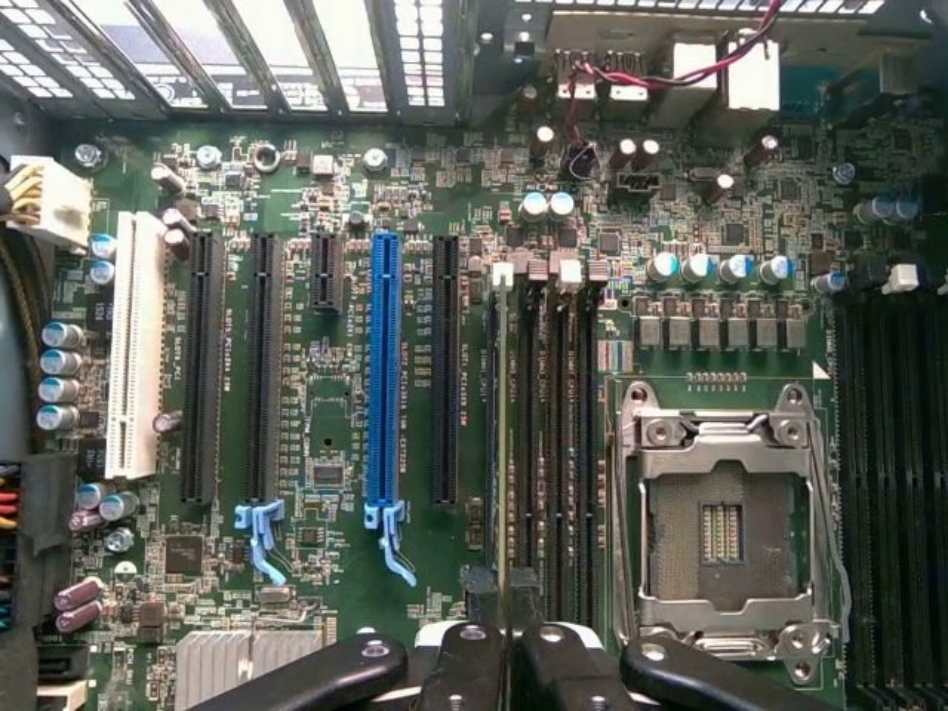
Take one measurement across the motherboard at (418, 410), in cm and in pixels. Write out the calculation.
Physical span: about 27.2 cm
Opposite edges: (45, 413), (839, 408)
Span in pixels = sqrt((839 - 45)^2 + (413 - 408)^2) = 794 px
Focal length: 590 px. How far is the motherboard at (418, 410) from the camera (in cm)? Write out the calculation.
Depth = focal length * physical span / span in pixels = 590 * 27.2 / 794 = 20.2 cm
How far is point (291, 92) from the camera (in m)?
0.190
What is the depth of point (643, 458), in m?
0.196
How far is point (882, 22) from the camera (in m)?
0.182
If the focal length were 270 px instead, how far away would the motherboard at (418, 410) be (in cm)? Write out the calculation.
Depth = focal length * physical span / span in pixels = 270 * 27.2 / 794 = 9.2 cm
